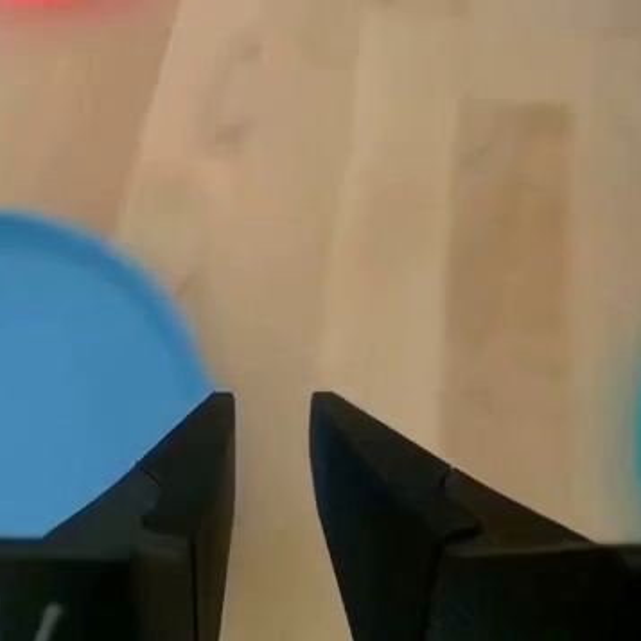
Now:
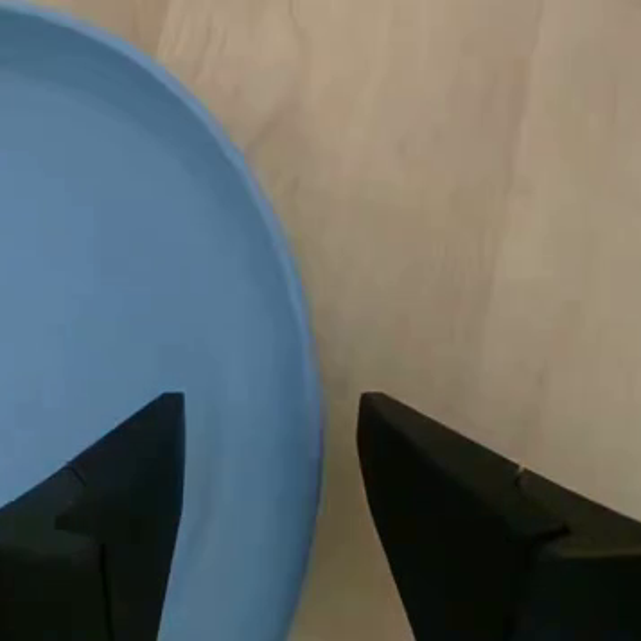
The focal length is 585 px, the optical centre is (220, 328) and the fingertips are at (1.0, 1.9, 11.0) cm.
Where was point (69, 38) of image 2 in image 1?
[55, 232]
